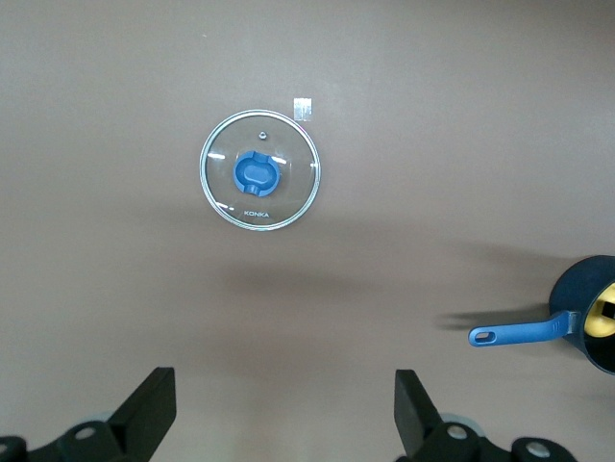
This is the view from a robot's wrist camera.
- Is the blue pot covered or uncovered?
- The blue pot is uncovered.
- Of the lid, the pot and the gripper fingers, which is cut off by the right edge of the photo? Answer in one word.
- Pot
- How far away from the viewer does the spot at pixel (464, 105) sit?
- 0.529 m
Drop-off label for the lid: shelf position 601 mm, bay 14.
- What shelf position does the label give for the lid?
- 601 mm
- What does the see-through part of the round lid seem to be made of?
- It seems to be made of glass.
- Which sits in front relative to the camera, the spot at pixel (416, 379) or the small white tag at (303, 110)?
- the spot at pixel (416, 379)
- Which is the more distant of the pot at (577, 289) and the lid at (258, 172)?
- the pot
